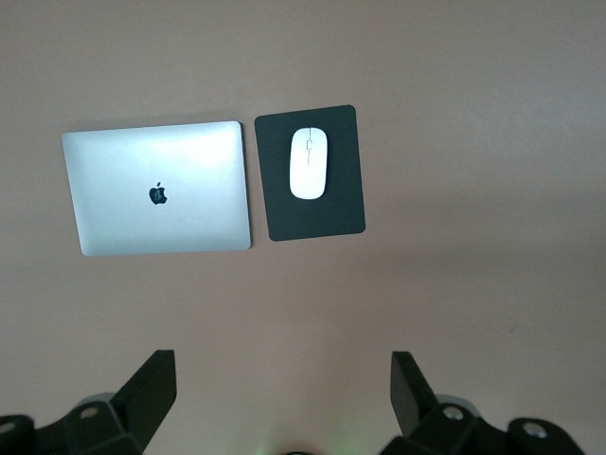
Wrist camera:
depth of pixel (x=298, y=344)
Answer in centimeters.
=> 67 cm
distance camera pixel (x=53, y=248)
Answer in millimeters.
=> 652 mm
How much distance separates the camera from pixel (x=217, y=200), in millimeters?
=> 617 mm
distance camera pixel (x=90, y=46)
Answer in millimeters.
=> 586 mm
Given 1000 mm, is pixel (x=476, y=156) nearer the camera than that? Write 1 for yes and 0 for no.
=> 1
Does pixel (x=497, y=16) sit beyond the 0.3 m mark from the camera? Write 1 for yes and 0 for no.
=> 1
